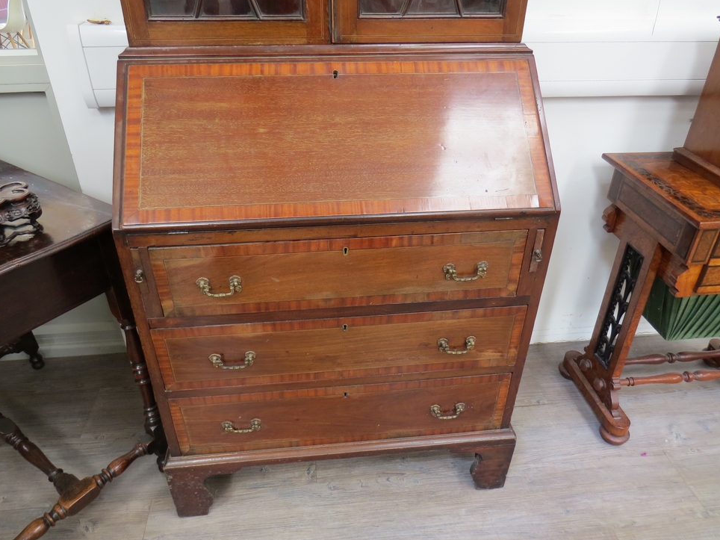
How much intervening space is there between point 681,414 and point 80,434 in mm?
2253

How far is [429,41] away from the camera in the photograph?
1255 millimetres

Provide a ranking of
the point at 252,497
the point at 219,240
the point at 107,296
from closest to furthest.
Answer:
the point at 219,240
the point at 107,296
the point at 252,497

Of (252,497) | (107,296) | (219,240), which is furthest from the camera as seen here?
(252,497)

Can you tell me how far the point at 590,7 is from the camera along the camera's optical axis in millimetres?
1653

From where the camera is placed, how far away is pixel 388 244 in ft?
3.79

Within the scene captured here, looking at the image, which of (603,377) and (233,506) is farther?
(603,377)

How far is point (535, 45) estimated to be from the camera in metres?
1.62

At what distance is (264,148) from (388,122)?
293mm

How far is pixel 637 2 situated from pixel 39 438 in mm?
2535

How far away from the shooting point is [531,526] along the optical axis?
61.8 inches

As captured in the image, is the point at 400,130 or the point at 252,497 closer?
the point at 400,130

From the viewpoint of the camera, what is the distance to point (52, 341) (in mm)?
2131

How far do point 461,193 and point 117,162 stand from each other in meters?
0.75

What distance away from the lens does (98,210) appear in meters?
1.37

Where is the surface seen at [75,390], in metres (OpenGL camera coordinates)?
(-1.13, -0.48, -2.00)

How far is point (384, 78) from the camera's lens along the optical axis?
1223 mm

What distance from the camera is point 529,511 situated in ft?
5.29

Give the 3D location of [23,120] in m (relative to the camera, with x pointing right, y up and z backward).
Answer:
(-1.12, 0.50, -1.69)

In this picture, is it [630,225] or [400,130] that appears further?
[630,225]

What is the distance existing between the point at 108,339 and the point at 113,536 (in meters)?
0.87

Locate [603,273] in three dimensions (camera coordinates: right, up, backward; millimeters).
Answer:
(1034, -16, -2153)

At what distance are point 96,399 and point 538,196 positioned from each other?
1770mm
